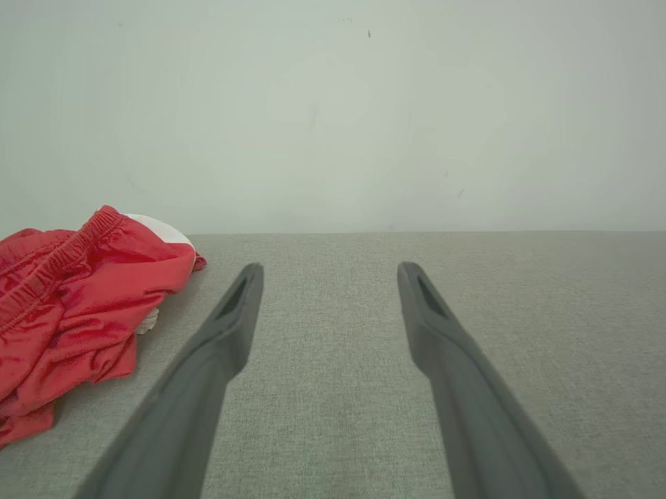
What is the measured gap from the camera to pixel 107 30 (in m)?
0.495

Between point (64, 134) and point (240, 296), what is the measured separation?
662mm

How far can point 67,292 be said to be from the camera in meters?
0.232

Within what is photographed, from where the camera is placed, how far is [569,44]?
20.47 inches

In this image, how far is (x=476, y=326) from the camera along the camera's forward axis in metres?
0.280

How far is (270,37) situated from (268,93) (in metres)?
0.076

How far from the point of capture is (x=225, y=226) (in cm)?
63.8

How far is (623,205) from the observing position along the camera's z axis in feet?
2.092

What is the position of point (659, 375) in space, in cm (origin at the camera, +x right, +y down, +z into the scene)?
(24.3, 9.4, 23.9)

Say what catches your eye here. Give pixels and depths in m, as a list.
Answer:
- garment (14, 326): 0.195 m

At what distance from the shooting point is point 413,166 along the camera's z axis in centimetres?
59.8

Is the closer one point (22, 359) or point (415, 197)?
point (22, 359)

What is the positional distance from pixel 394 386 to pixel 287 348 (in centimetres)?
8.5

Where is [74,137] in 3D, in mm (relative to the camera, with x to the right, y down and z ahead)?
(-436, -190, 559)

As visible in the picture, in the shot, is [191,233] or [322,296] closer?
[322,296]

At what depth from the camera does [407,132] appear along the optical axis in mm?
572

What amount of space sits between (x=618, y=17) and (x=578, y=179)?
25.1 centimetres

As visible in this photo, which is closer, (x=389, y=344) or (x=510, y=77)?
(x=389, y=344)
